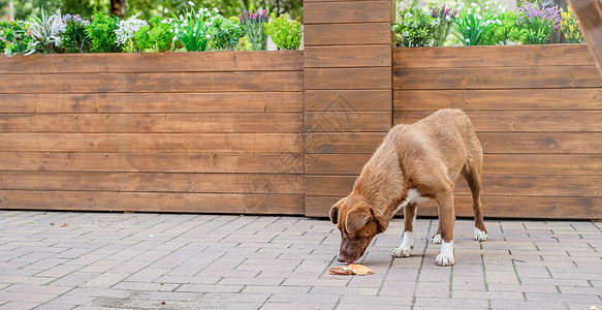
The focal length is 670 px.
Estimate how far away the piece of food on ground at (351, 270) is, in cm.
467.6
